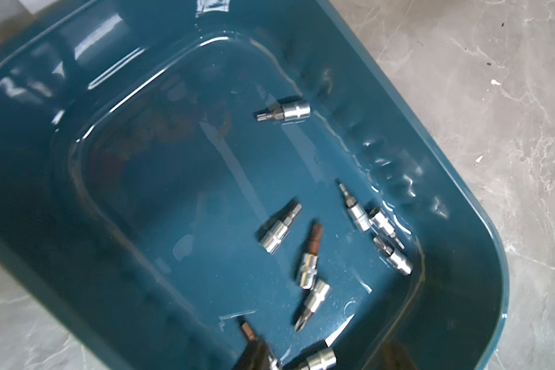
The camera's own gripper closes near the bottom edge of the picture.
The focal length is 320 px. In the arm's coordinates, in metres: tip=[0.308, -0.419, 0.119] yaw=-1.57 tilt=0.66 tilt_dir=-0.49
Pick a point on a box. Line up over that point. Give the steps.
Box: pixel (8, 159)
Going straight down, the gripper lands at: (259, 284)
Error right in the picture ≈ -0.108 m
Error up in the picture ≈ 0.062 m
Picture right, in the arm's axes = (cos(yaw), sin(yaw)) = (cos(-1.57), sin(-1.57)) = (0.001, -1.000)
Picture up, in the arm's axes = (-sin(yaw), cos(yaw)) = (1.000, 0.001)
Move = error right * picture right + error up * picture up = -0.108 * (0.001, -1.000) + 0.062 * (1.000, 0.001) = (0.062, 0.108) m
New position = tip + move = (0.308, -0.419) + (0.062, 0.108) = (0.370, -0.311) m
Distance to move = sqrt(0.062^2 + 0.108^2) = 0.125 m
Lined up before moving (within 0.02 m)? 0.125 >= 0.02, so no
